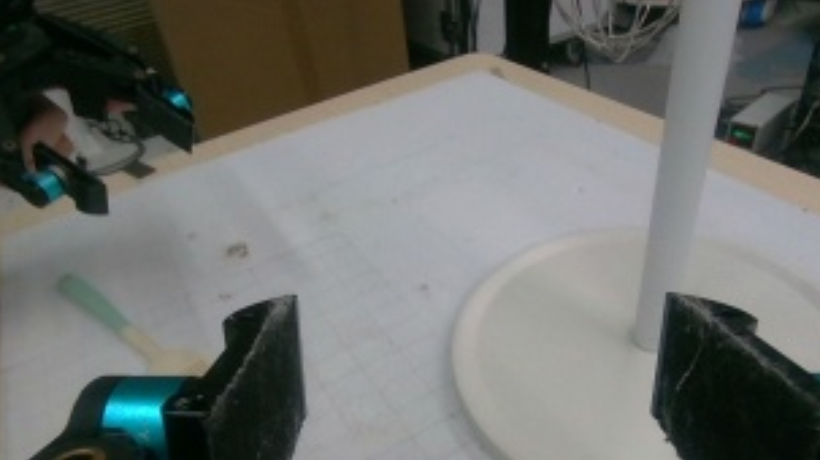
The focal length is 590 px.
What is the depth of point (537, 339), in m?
0.317
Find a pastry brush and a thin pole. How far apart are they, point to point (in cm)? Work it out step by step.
Pastry brush: pixel (125, 326), depth ≈ 38.8 cm
Thin pole: pixel (686, 163), depth ≈ 23.2 cm
Gap across the image ≈ 30.8 cm
Depth gap = 38.8 - 23.2 = 15.6 cm
Total distance = √(gap across the image² + depth gap²) = √(30.8² + 15.6²) = 34.5 cm
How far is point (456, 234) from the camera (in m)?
0.421
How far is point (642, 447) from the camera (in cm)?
25.8
